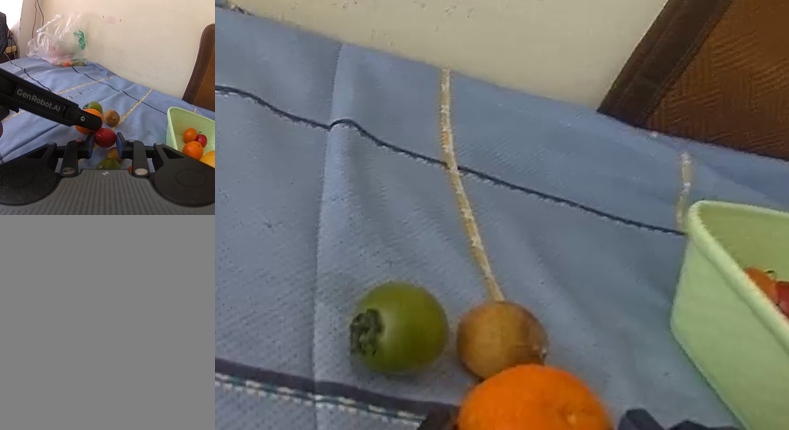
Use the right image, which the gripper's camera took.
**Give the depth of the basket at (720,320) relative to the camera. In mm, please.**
272

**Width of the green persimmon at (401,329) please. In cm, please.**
3

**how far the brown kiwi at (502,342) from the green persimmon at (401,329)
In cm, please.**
3

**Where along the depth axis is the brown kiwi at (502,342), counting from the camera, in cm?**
21

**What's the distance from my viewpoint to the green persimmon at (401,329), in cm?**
19

